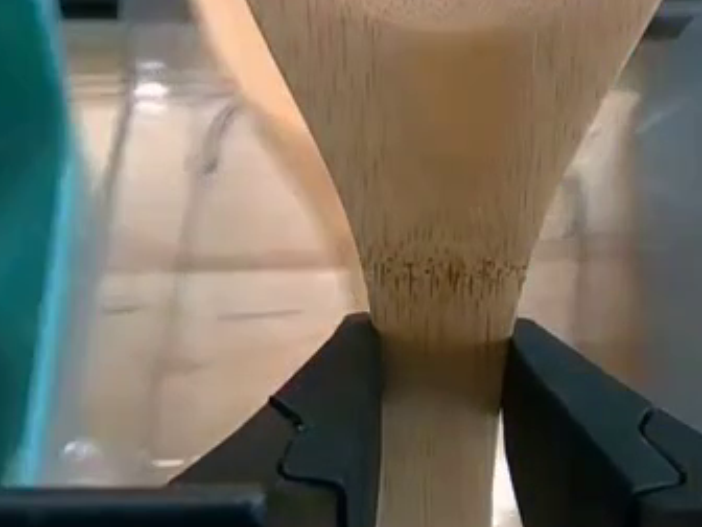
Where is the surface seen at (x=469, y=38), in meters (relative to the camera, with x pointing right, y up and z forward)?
(0.012, 0.024, 0.069)

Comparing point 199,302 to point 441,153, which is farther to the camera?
point 199,302

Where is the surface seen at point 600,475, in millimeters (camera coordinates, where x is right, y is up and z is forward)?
(24, -20, 65)

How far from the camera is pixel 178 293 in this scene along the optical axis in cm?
23.7

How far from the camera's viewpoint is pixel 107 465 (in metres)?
0.226

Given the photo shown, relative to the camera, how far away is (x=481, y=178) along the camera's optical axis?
0.077m

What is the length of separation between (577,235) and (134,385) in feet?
0.563

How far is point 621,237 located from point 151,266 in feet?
0.581

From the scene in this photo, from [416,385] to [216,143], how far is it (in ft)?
0.577

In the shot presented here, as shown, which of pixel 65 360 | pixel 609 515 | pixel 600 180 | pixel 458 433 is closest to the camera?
pixel 609 515

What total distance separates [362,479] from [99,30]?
0.227 metres

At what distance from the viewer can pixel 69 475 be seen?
0.224m

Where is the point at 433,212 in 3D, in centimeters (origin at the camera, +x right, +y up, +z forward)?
(1.0, 0.6, 8.0)

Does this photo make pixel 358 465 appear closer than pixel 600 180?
Yes

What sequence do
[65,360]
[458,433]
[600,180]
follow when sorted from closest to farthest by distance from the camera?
[458,433] → [65,360] → [600,180]

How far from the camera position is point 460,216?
80 millimetres

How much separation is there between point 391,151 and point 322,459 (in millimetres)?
34

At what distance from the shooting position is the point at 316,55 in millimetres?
72

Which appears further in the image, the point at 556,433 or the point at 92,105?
the point at 92,105

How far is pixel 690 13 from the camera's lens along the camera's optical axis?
0.266 metres

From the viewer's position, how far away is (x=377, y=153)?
0.077 metres

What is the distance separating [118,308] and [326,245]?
7.5cm

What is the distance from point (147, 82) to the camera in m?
0.247
